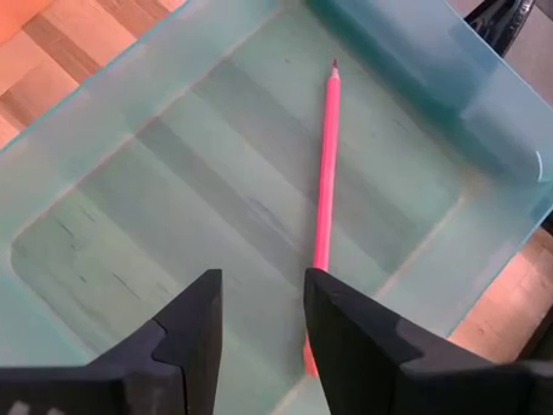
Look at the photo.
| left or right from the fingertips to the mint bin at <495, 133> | Right. |
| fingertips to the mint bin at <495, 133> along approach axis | 0.13 m. |
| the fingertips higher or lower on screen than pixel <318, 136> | Lower. |
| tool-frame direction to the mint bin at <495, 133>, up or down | Up. |
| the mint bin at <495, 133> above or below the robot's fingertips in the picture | Above. |
